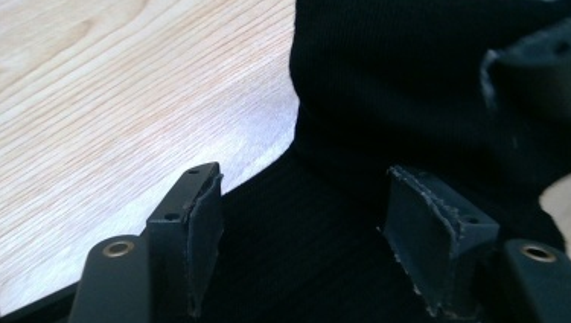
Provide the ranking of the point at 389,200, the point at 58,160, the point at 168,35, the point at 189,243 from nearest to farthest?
the point at 189,243, the point at 389,200, the point at 58,160, the point at 168,35

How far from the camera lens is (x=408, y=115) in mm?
82

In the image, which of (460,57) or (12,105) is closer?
(460,57)

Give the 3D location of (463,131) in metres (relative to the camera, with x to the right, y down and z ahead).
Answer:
(0.045, -0.007, 0.085)

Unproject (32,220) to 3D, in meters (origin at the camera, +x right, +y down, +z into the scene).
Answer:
(-0.094, 0.022, 0.118)

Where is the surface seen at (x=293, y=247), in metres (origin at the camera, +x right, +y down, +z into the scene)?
(0.002, 0.026, 0.100)

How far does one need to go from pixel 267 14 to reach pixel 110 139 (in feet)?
0.315

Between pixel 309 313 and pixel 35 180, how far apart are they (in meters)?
0.115

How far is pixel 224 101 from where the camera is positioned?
144 mm

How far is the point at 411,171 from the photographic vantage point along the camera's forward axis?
9.0 centimetres

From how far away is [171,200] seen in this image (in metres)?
0.075

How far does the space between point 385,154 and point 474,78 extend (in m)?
0.029

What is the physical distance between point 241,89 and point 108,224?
0.253 ft

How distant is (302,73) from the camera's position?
0.281ft

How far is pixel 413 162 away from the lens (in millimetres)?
93

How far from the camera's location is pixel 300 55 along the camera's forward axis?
0.086 m

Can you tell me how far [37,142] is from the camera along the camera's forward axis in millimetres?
132

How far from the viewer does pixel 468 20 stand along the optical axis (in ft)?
0.238

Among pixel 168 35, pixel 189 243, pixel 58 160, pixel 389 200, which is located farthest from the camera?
pixel 168 35

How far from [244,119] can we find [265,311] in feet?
0.256

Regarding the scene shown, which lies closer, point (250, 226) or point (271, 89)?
point (250, 226)

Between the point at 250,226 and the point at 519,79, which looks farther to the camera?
the point at 250,226
